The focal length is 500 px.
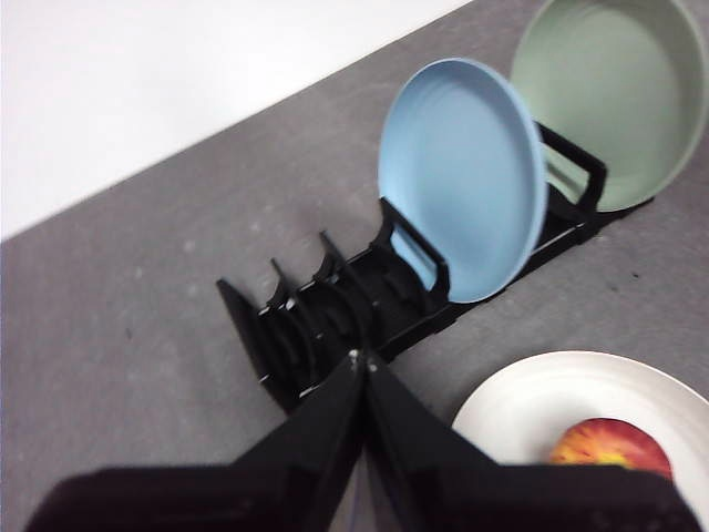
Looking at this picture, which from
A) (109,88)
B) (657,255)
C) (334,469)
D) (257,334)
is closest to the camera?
(334,469)

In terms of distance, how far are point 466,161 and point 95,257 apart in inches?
18.47

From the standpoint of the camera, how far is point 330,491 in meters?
0.082

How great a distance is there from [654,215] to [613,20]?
18.5 centimetres

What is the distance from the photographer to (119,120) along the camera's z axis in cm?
67.6

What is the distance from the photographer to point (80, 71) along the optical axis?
24.43 inches

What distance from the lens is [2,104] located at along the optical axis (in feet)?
1.969

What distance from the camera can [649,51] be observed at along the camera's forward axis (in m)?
0.420

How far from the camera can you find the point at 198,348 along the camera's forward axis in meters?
0.507

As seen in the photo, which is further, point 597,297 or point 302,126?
point 302,126

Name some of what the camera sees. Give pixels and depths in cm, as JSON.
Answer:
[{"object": "rack", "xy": [332, 316], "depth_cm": 47.9}, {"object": "plate", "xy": [525, 403], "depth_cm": 39.6}]

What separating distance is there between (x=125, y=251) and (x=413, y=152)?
0.380 m

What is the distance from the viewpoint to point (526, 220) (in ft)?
1.238

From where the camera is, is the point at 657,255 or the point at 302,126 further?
the point at 302,126

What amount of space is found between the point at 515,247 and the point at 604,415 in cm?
14.1

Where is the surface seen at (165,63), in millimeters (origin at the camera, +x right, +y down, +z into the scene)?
(-258, -266, 663)

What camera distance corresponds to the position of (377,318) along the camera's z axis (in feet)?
1.430

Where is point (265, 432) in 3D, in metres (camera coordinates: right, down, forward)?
(-0.084, 0.143, 0.435)
